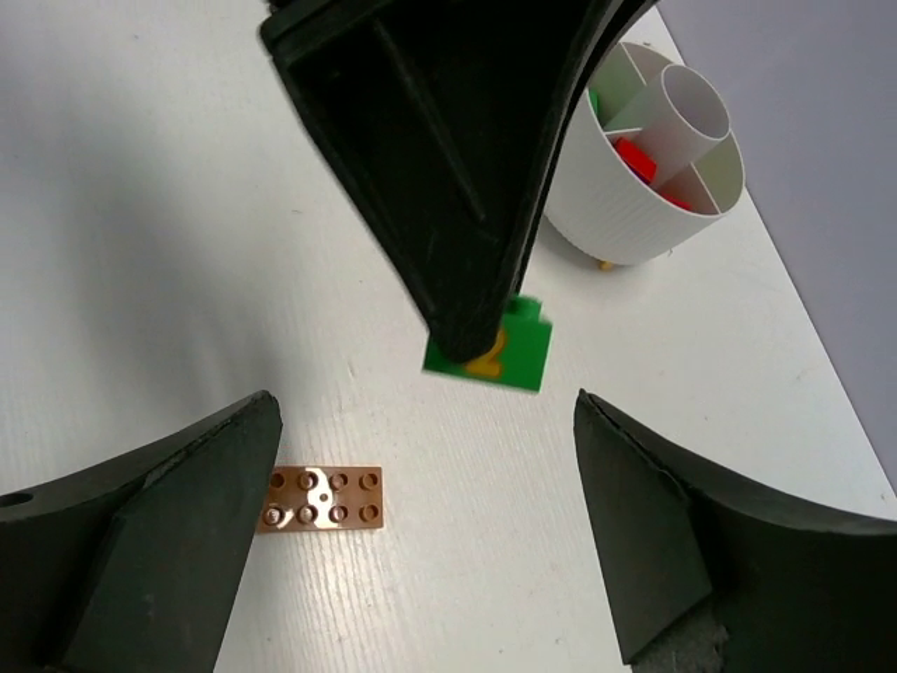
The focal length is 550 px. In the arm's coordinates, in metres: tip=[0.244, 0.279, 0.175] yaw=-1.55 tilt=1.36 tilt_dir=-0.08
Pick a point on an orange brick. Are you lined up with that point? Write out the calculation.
Orange brick: pixel (325, 499)
Going straight down, the gripper lands at: (298, 495)
Gap right in the picture ~ 0.014 m
Gap up in the picture ~ 0.000 m
Picture right, in the arm's axes = (cos(yaw), sin(yaw)) = (cos(-1.55), sin(-1.55)) = (0.021, -1.000)
Picture up, in the arm's axes = (-sin(yaw), cos(yaw)) = (1.000, 0.021)
Move = gap right * picture right + gap up * picture up = 0.014 * (0.021, -1.000) + 0.000 * (1.000, 0.021) = (0.000, -0.014) m
New position = tip + move = (0.244, 0.279) + (0.000, -0.014) = (0.244, 0.265) m
Distance to move = sqrt(0.000**2 + (-0.014)**2) = 0.014 m
Lined up (within 0.02 m)? 0.014 < 0.02, so yes
